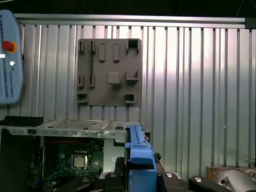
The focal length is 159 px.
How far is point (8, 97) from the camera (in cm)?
47.9
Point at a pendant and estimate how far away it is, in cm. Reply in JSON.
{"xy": [8, 60], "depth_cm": 48.0}
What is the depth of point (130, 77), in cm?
50.2
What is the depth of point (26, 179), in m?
0.477
